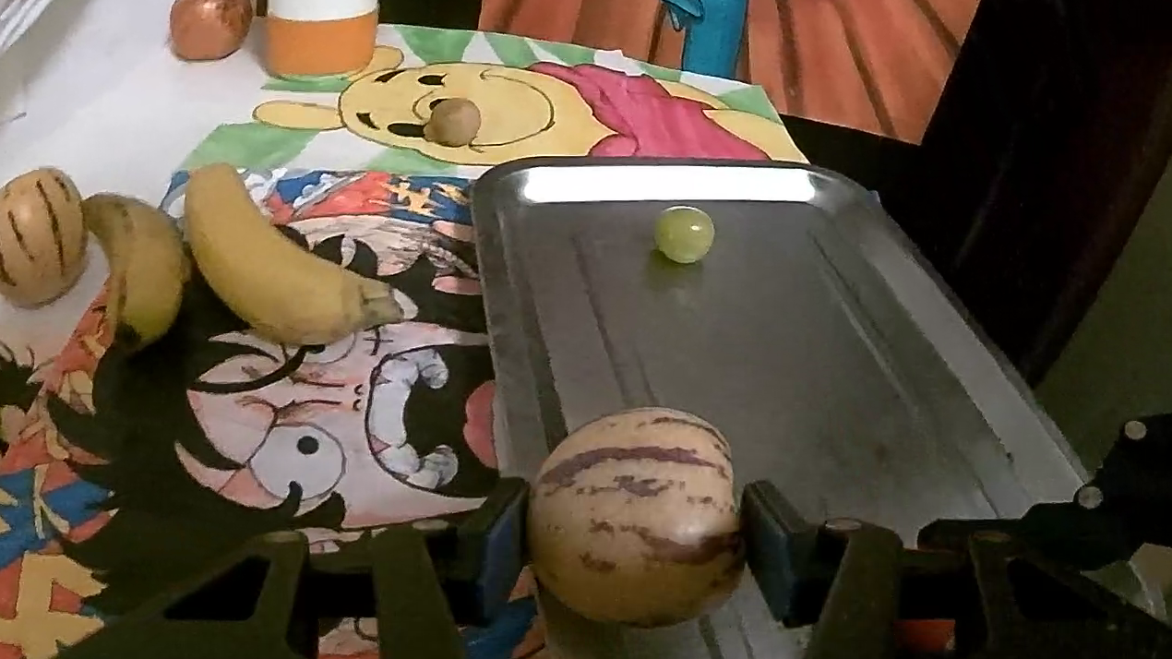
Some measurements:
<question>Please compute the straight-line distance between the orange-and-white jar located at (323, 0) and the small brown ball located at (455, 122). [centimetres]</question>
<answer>14.1 centimetres.</answer>
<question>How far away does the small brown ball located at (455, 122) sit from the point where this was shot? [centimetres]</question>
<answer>35.5 centimetres.</answer>
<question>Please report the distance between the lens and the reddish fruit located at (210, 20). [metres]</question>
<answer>0.383 metres.</answer>
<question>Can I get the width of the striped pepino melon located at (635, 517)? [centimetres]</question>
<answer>4.1 centimetres.</answer>
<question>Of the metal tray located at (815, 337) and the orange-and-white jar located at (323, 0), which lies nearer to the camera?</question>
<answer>The metal tray.</answer>
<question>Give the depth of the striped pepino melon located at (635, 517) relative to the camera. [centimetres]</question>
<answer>12.4 centimetres.</answer>
